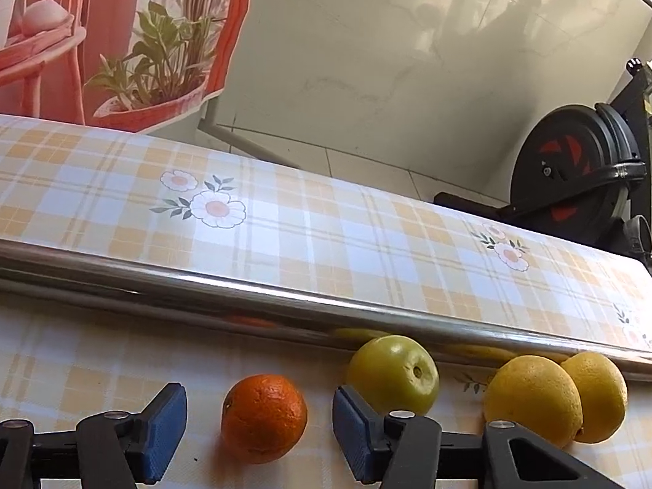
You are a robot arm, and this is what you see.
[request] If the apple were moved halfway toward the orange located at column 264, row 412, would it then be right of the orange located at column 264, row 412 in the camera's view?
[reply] Yes
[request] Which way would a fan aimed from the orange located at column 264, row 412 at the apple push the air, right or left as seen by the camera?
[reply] Right
